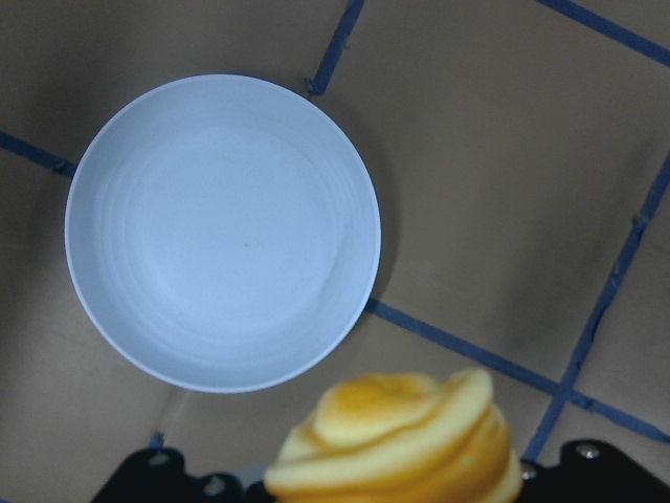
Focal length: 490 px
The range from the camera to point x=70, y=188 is 30.1 cm.
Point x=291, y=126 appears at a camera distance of 31.7 cm.
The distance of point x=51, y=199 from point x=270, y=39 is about 18.3 cm.
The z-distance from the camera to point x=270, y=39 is 32.5 cm.
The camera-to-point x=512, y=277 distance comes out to 33.8 cm.
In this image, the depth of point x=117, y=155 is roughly 31.3 cm.
